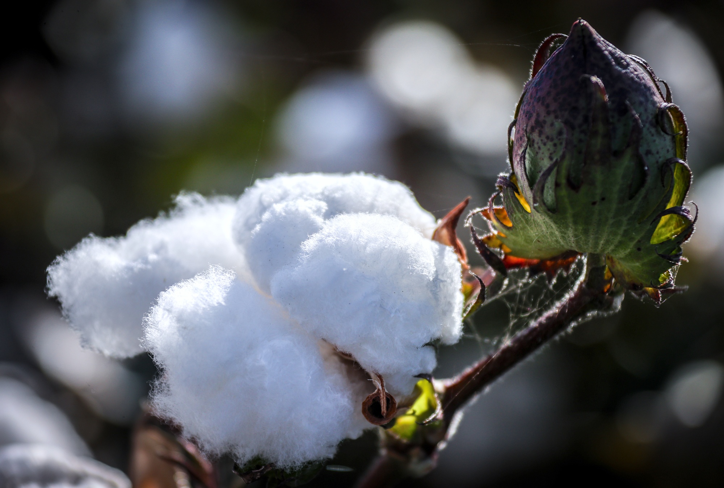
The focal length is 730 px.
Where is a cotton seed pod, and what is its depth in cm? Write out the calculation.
Location: (595, 165)
Opposite edges: (573, 24), (627, 289)
Span in the image = √((627 - 573)² + (289 - 24)²) = 270 px
True span ≈ 4.4 cm
Depth = focal length · true span / span in the image = 730 · 4.4 / 270 = 11.9 cm
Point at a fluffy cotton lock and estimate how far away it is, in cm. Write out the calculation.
Location: (247, 375)
Opposite edges: (154, 308), (339, 440)
Span in the image = √((339 - 154)² + (440 - 308)²) = 227 px
True span ≈ 3.7 cm
Depth = focal length · true span / span in the image = 730 · 3.7 / 227 = 11.9 cm
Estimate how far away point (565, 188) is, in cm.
11.8
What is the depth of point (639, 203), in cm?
11.9
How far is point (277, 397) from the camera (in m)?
0.116
